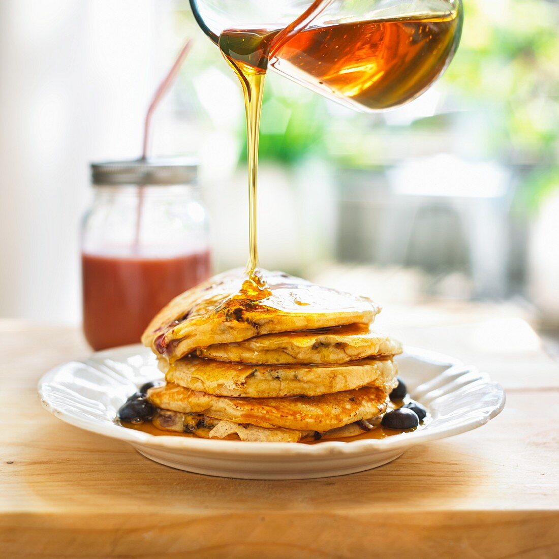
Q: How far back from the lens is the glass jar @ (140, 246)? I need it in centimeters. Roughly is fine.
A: 72 centimeters
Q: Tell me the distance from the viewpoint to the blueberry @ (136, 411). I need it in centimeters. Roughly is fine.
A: 55 centimeters
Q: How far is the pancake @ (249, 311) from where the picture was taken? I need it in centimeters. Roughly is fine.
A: 52 centimeters
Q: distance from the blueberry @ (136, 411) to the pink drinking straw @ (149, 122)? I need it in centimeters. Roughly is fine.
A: 24 centimeters
